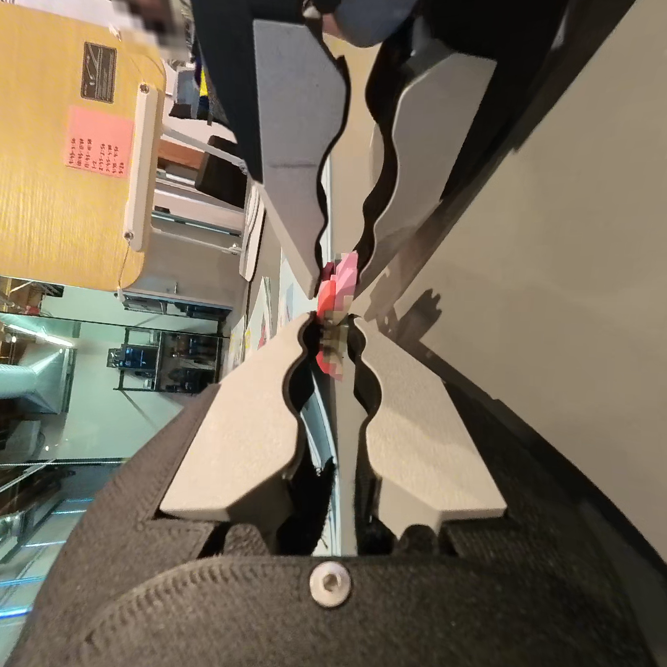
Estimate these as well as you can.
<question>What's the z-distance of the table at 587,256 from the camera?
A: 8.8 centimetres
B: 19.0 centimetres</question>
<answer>A</answer>
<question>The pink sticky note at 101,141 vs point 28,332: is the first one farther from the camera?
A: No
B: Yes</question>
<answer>A</answer>
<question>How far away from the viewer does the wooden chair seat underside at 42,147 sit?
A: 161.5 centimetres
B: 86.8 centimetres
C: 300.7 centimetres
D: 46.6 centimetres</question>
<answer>D</answer>
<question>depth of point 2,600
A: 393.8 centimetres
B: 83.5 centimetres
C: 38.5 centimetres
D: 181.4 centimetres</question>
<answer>A</answer>
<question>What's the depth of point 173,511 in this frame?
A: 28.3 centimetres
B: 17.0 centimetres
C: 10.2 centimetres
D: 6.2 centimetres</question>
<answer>D</answer>
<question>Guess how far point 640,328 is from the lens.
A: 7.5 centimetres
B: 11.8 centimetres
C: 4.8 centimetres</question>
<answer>A</answer>
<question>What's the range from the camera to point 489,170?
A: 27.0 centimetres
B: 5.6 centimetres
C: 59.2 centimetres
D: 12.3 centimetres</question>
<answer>D</answer>
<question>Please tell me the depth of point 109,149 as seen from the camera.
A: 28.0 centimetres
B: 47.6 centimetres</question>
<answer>B</answer>
